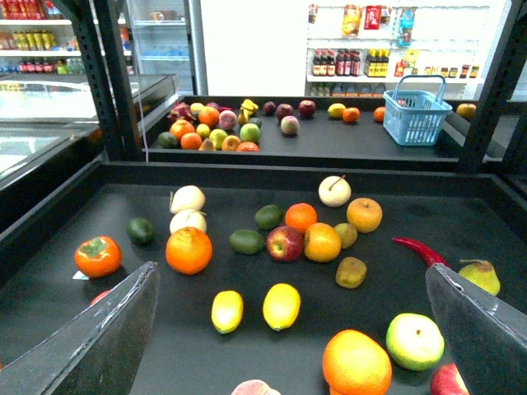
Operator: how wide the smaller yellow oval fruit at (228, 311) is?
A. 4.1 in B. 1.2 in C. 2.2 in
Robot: C
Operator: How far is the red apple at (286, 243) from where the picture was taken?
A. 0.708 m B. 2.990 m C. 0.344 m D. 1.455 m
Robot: A
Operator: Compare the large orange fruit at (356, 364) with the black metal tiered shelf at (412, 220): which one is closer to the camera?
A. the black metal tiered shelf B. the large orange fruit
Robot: B
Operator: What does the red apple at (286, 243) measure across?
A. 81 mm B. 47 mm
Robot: A
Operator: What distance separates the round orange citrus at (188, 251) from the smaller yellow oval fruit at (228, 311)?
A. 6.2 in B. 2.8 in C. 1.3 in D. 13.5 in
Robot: A
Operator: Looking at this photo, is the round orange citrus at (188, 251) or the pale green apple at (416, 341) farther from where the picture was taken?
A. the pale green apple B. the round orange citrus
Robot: B
